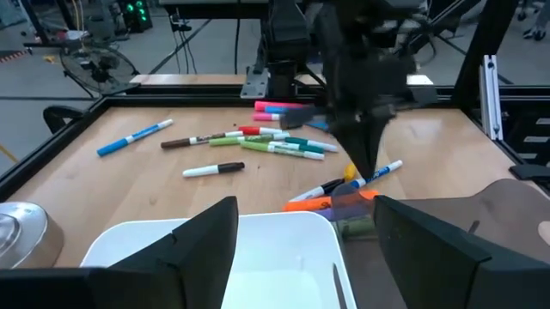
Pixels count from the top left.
Q: From the camera's view, to which side is the yellow marker located at [350, 176] displaced from the gripper, right or left?
A: right
Q: Quick one, camera's view: which side of the yellow marker located at [350, 176] is farther from the gripper, right or left?
A: right
